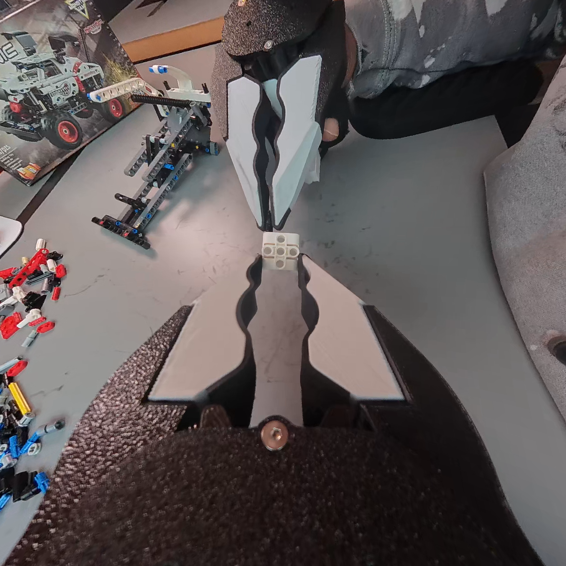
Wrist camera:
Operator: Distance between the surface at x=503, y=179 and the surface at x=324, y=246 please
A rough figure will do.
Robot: 14 cm
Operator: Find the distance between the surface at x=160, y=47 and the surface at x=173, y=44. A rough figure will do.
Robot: 3 cm
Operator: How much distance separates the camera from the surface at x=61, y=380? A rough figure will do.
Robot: 21 cm
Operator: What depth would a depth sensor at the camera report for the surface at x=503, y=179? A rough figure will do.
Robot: 17 cm
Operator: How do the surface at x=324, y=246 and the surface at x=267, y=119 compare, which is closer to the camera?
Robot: the surface at x=267, y=119
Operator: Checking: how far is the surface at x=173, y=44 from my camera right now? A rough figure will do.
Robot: 51 cm
